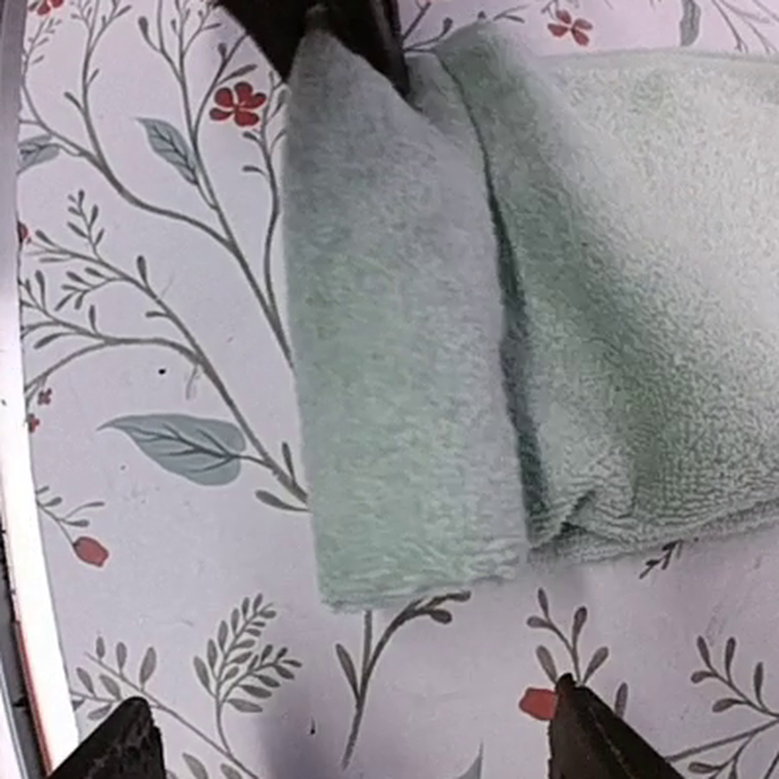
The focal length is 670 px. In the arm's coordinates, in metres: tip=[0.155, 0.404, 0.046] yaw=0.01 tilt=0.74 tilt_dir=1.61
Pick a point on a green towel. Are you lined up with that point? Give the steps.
Green towel: at (615, 308)
Spot straight below the gripper: (361, 691)
Offset right in the picture ≈ 0.057 m
Offset up in the picture ≈ 0.077 m
Picture right, in the arm's axes = (cos(yaw), sin(yaw)) = (cos(0.01), sin(0.01)) = (1.000, 0.010)
Picture up, in the arm's axes = (-sin(yaw), cos(yaw)) = (-0.010, 1.000)
Move = offset right * picture right + offset up * picture up = 0.057 * (1.000, 0.010) + 0.077 * (-0.010, 1.000) = (0.056, 0.078) m
New position = tip + move = (0.155, 0.404) + (0.056, 0.078) = (0.211, 0.482) m
Length of the move = sqrt(0.056^2 + 0.078^2) = 0.096 m
Lined up (within 0.02 m)? 0.096 >= 0.02, so no
